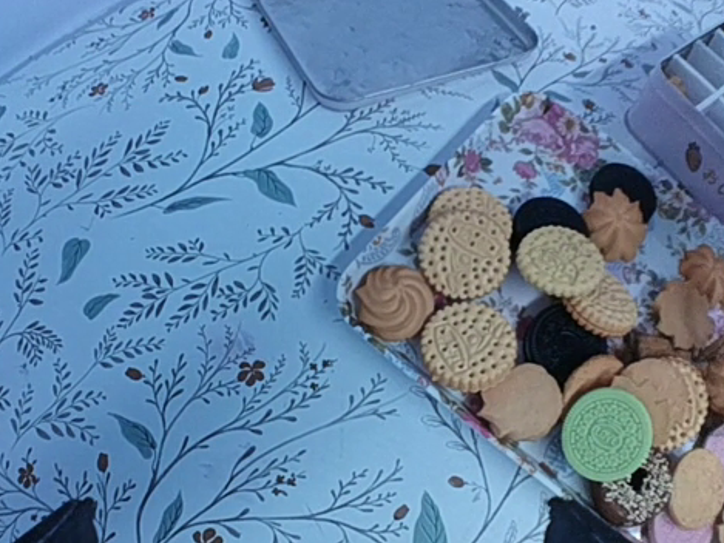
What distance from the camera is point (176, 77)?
1.143 feet

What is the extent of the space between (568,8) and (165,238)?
389 millimetres

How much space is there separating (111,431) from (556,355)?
23.1 cm

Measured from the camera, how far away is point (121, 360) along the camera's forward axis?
10.20 inches

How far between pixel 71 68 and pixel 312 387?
0.317 meters

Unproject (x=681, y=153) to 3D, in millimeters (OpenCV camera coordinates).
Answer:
(224, -81, 316)

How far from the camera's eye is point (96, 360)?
25.8 cm

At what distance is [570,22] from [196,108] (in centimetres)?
31.9

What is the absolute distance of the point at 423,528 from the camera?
0.232 meters

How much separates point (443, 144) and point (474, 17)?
14.1cm

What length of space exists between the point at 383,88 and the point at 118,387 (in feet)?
0.832

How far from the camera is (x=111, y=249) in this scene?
28.7 cm

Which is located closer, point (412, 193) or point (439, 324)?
point (439, 324)

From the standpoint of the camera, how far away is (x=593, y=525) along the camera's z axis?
0.081 meters

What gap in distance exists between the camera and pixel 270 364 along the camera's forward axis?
0.263 meters

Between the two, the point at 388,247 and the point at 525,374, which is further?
the point at 388,247

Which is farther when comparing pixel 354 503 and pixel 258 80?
pixel 258 80

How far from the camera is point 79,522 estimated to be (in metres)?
0.081

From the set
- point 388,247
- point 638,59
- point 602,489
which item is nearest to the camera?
point 602,489

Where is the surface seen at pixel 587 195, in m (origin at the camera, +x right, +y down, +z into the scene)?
(0.145, -0.048, 0.315)

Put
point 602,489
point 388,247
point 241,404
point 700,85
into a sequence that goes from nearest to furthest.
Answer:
point 602,489, point 241,404, point 388,247, point 700,85

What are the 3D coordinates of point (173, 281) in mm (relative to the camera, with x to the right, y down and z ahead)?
(-105, 6, 281)

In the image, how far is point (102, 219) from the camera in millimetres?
296
